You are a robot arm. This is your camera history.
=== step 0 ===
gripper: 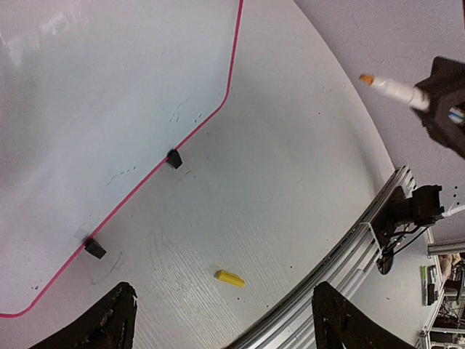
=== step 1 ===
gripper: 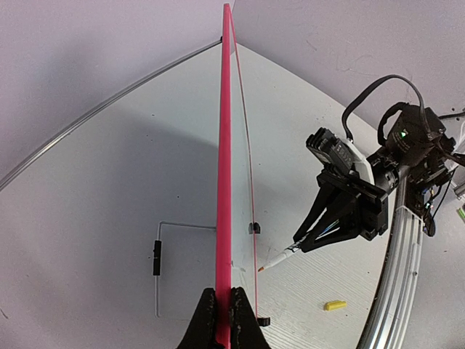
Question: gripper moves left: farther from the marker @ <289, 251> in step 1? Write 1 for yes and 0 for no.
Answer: 1

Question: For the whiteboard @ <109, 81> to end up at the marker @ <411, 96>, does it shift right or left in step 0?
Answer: right

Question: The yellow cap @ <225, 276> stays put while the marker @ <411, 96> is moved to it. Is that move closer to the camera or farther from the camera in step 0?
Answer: farther

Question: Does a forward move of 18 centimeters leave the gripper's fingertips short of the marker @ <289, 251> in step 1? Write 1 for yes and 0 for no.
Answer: 0

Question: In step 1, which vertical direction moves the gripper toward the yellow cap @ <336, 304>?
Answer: down

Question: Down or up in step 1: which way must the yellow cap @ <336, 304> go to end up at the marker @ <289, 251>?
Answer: up

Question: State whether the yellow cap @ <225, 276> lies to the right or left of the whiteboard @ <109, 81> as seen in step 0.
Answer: right

